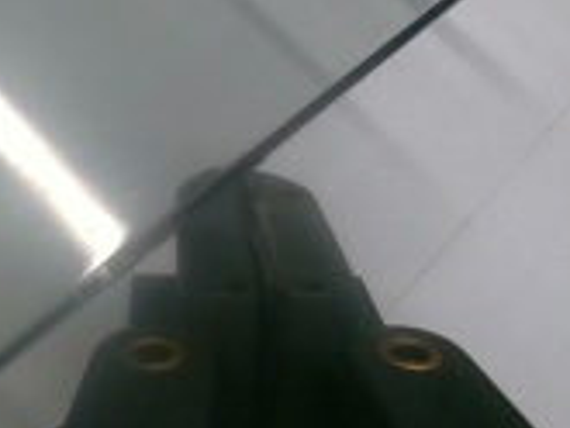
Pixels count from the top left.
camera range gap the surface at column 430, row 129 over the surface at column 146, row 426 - 0.092 m.
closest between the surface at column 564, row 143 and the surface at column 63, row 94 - The surface at column 63, row 94.
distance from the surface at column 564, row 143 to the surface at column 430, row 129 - 0.031 m.
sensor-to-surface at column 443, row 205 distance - 0.147 m.
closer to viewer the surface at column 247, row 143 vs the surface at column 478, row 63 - The surface at column 247, row 143.
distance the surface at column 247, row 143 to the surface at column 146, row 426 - 0.082 m.
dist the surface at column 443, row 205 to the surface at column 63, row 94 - 0.074 m.
